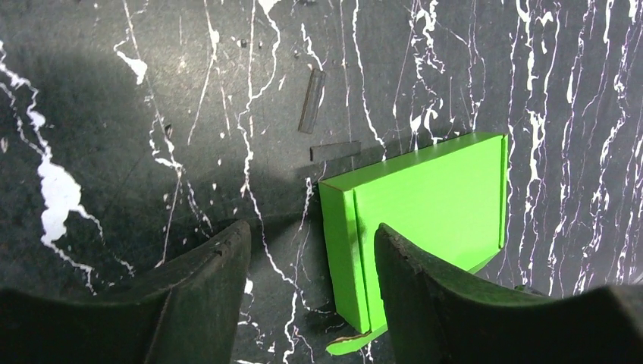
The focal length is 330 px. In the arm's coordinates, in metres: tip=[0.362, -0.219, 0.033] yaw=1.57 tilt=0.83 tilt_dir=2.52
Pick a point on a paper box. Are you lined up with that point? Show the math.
Paper box: at (433, 199)
Where the gripper would land if lowered straight down: (293, 214)
Offset right in the image ≈ 0.072 m
Offset up in the image ≈ 0.004 m
Image right, in the arm's axes = (cos(yaw), sin(yaw)) = (cos(1.57), sin(1.57)) = (0.001, 1.000)
Image up, in the arm's axes = (-sin(yaw), cos(yaw)) = (-1.000, 0.001)
Move = offset right * image right + offset up * image up = 0.072 * (0.001, 1.000) + 0.004 * (-1.000, 0.001) = (-0.004, 0.072) m
Goal = tip + move = (0.362, -0.219) + (-0.004, 0.072) = (0.358, -0.147) m
Length of the move = sqrt((-0.004)^2 + 0.072^2) = 0.072 m
Lined up (within 0.02 m)? 0.072 >= 0.02, so no
